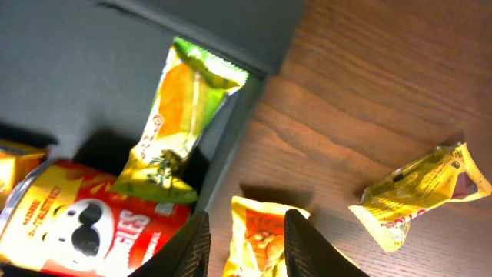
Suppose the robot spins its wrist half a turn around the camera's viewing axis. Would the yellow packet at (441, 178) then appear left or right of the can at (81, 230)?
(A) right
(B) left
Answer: B
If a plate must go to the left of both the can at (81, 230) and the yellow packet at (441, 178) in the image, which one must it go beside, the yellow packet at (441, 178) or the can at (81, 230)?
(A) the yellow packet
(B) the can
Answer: B
